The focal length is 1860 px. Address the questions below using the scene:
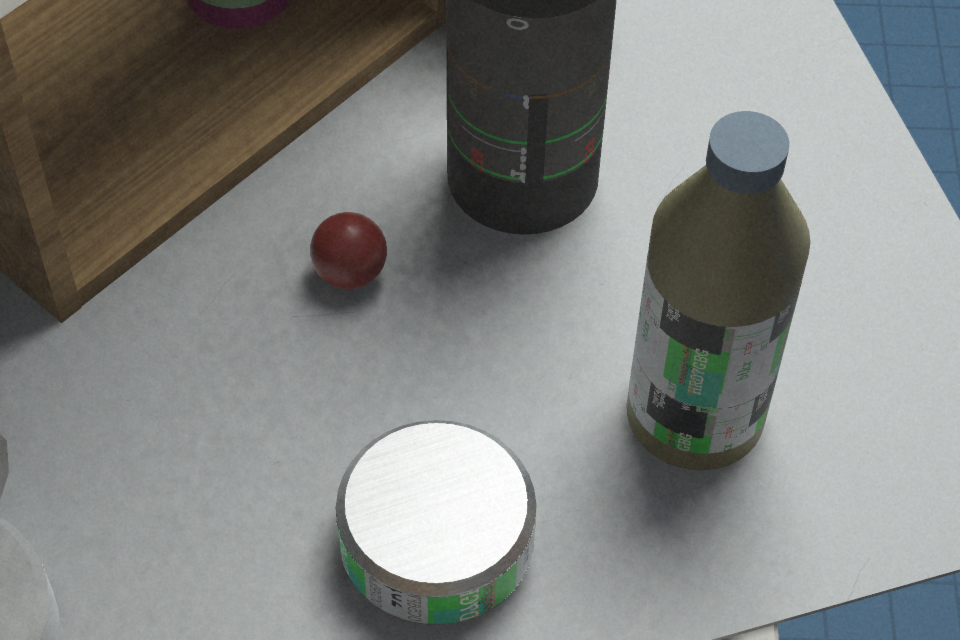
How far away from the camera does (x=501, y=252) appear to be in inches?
35.53

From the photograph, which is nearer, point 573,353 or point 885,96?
point 573,353

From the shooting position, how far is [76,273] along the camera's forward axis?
87.7cm

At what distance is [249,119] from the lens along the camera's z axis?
36.74 inches

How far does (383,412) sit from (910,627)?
0.883 metres

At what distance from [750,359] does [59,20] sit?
427 millimetres

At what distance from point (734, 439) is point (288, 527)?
200 millimetres

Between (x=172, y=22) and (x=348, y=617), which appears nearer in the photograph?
(x=348, y=617)

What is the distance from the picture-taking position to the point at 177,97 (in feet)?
3.087

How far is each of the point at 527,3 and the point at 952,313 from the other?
26.5 centimetres

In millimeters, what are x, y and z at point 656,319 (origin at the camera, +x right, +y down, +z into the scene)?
(73, 0, 764)

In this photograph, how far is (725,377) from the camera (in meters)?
0.771

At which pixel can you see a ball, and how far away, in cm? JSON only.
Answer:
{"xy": [348, 250], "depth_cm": 86.1}

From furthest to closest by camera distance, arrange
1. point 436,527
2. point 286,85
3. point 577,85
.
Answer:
point 286,85, point 577,85, point 436,527

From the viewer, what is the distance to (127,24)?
97.0 centimetres

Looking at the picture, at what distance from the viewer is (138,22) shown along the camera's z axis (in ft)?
3.185

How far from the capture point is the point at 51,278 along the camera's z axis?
84.8cm

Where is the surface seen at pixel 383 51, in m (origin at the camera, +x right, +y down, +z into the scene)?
(-0.050, -0.139, 0.961)
